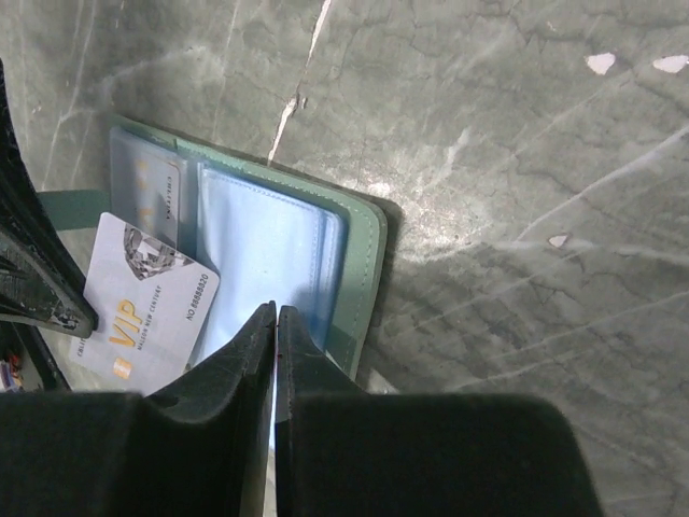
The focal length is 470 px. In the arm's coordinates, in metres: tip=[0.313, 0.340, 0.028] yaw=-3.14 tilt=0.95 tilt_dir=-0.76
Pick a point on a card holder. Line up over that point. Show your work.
Card holder: at (278, 231)
Where the gripper would land: (308, 303)
Offset right in the image ≈ -0.007 m
Offset up in the image ≈ 0.025 m
Image right, in the arm's axes = (cos(yaw), sin(yaw)) = (cos(-3.14), sin(-3.14)) = (-1.000, -0.002)
Image up, in the arm's axes = (-sin(yaw), cos(yaw)) = (0.002, -1.000)
Move = offset right · image right + offset up · image up = -0.007 · (-1.000, -0.002) + 0.025 · (0.002, -1.000) = (0.007, -0.025) m
New position = tip + move = (0.313, 0.340) + (0.007, -0.025) = (0.320, 0.315) m
Distance to move = √(0.007² + (-0.025)²) = 0.026 m
Lined up already (within 0.02 m)? 0.026 ≥ 0.02, so no
